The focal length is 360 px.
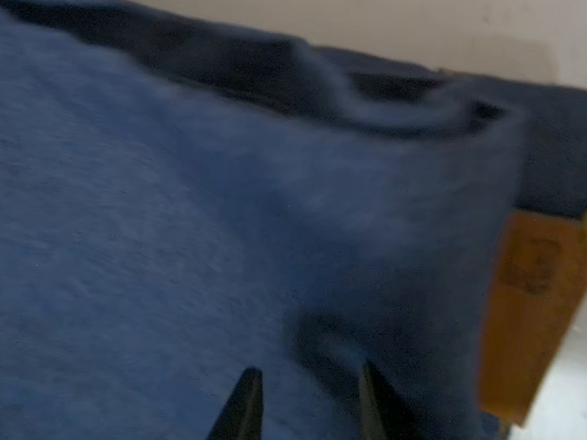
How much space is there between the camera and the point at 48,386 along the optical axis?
0.573ft

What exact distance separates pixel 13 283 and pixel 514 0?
0.22 metres

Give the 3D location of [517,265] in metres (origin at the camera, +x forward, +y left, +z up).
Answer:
(0.101, -0.063, -0.012)

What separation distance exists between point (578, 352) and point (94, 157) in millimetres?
173

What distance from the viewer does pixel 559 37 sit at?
10.7 centimetres

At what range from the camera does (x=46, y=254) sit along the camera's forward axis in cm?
15.4

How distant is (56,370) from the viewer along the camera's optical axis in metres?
0.17

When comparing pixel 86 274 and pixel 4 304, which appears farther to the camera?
pixel 4 304

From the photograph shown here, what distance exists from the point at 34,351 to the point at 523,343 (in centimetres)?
19.3

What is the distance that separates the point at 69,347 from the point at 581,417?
0.19 meters

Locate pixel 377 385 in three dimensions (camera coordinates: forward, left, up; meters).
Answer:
(0.088, -0.020, -0.036)

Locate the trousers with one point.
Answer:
(144, 215)

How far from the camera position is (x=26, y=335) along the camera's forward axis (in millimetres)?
172

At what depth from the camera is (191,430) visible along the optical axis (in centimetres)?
15.6

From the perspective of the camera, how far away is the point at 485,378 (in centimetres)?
10.9

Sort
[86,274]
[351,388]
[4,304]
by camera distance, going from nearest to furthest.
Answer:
[351,388] → [86,274] → [4,304]

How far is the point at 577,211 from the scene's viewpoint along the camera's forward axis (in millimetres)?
97
